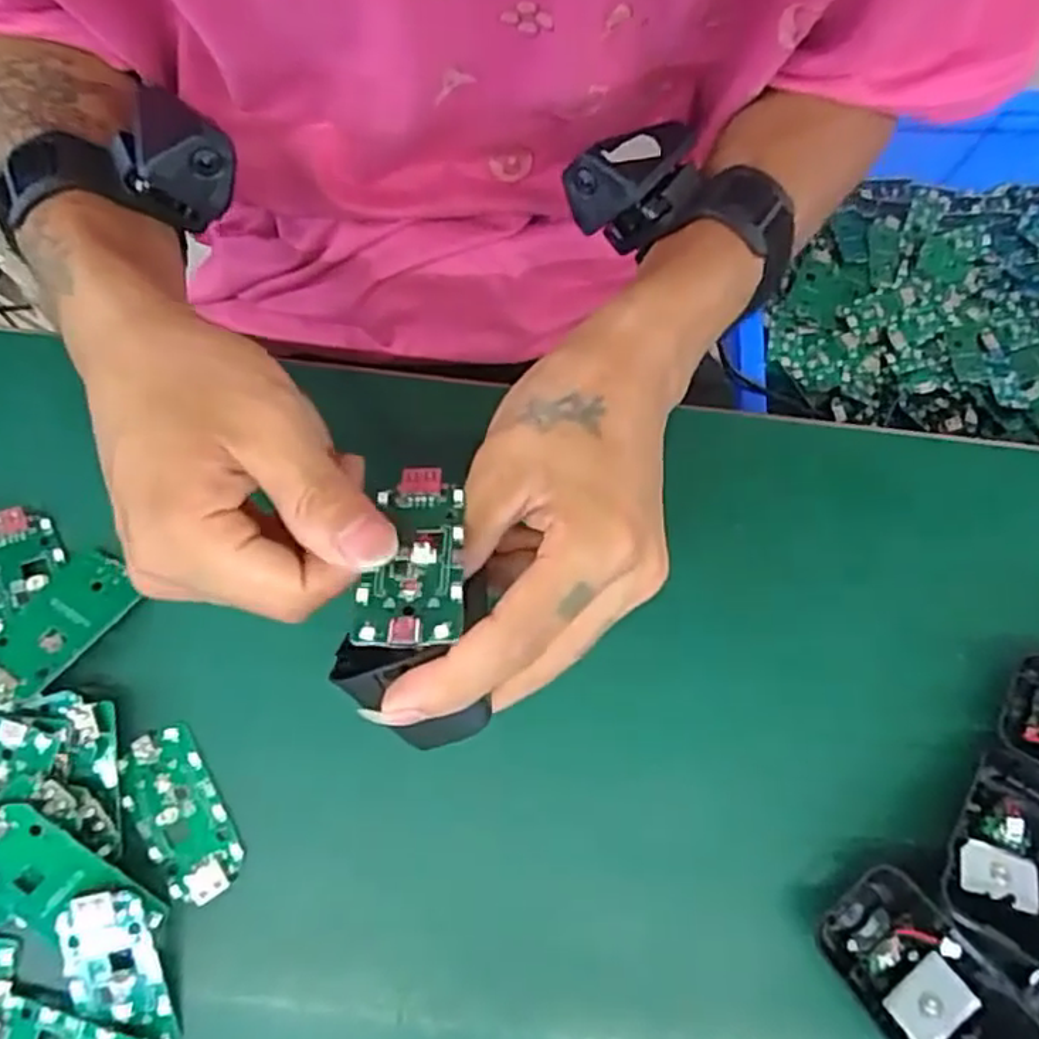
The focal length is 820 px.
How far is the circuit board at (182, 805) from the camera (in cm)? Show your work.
Endpoints: (138, 737), (218, 897)
Real size ≈ 6.8 cm
Size in the image = √((218 − 138)² + (897 − 737)²) = 179 px
Distance from the camera = focal length × real size ÷ size in the image = 820 × 6.8 ÷ 179 = 31.2 cm
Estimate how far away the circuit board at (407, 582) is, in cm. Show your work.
Endpoints: (411, 467), (406, 649)
Real size ≈ 5.6 cm
Size in the image = √((411 − 406)² + (649 − 467)²) = 182 px
Distance from the camera = focal length × real size ÷ size in the image = 820 × 5.6 ÷ 182 = 25.2 cm
